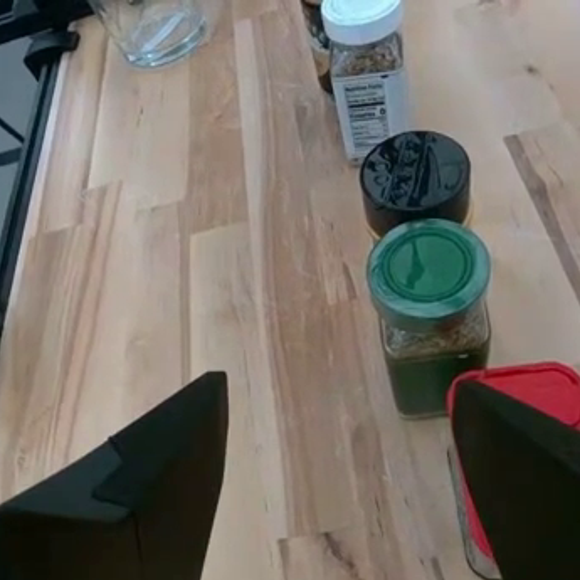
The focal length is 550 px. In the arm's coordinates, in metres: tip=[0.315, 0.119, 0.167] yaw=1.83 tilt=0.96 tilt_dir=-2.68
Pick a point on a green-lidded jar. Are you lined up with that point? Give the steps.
Green-lidded jar: at (429, 311)
Where the gripper would land if lowered straight down: (420, 545)
Offset right in the picture ≈ 0.020 m
Offset up in the picture ≈ 0.059 m
Picture right, in the arm's axes = (cos(yaw), sin(yaw)) = (cos(1.83), sin(1.83)) = (-0.256, 0.967)
Picture up, in the arm's axes = (-sin(yaw), cos(yaw)) = (-0.967, -0.256)
Move = offset right × picture right + offset up × picture up = 0.020 × (-0.256, 0.967) + 0.059 × (-0.967, -0.256) = (-0.062, 0.004) m
New position = tip + move = (0.315, 0.119) + (-0.062, 0.004) = (0.253, 0.123) m
Length of the move = √((-0.062)² + 0.004²) = 0.062 m
Lined up (within 0.02 m)? 0.062 ≥ 0.02, so no
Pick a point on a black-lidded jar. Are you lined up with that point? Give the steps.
Black-lidded jar: at (414, 177)
Where the gripper would land if lowered straight down: (420, 545)
Offset right in the picture ≈ 0.021 m
Offset up in the picture ≈ 0.120 m
Picture right, in the arm's axes = (cos(yaw), sin(yaw)) = (cos(1.83), sin(1.83)) = (-0.256, 0.967)
Picture up, in the arm's axes = (-sin(yaw), cos(yaw)) = (-0.967, -0.256)
Move = offset right × picture right + offset up × picture up = 0.021 × (-0.256, 0.967) + 0.120 × (-0.967, -0.256) = (-0.121, -0.010) m
New position = tip + move = (0.315, 0.119) + (-0.121, -0.010) = (0.194, 0.109) m
Length of the move = √((-0.121)² + (-0.010)²) = 0.121 m
Lined up (within 0.02 m)? 0.121 ≥ 0.02, so no
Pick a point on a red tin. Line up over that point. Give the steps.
Red tin: at (547, 390)
Where the gripper would land if lowered straight down: (420, 545)
Offset right in the picture ≈ 0.055 m
Offset up in the picture ≈ 0.036 m
Picture right, in the arm's axes = (cos(yaw), sin(yaw)) = (cos(1.83), sin(1.83)) = (-0.256, 0.967)
Picture up, in the arm's axes = (-sin(yaw), cos(yaw)) = (-0.967, -0.256)
Move = offset right × picture right + offset up × picture up = 0.055 × (-0.256, 0.967) + 0.036 × (-0.967, -0.256) = (-0.049, 0.044) m
New position = tip + move = (0.315, 0.119) + (-0.049, 0.044) = (0.266, 0.163) m
Length of the move = √((-0.049)² + 0.044²) = 0.066 m
Already lined up (within 0.02 m)? 0.066 ≥ 0.02, so no
